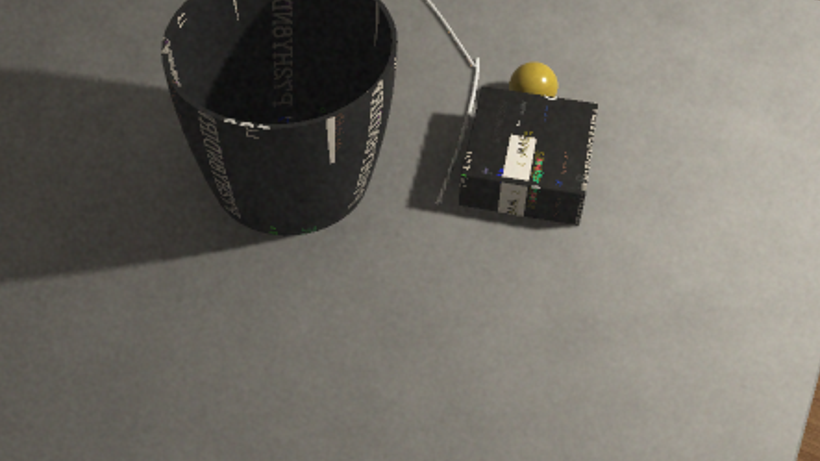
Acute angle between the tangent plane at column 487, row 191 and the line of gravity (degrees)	0°
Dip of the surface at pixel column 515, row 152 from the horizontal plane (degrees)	0°
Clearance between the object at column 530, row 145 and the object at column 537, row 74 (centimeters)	0.5 cm
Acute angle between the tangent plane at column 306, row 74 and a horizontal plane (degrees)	79°
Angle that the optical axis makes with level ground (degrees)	53°
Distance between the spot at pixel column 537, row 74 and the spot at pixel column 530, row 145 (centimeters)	7.6 cm
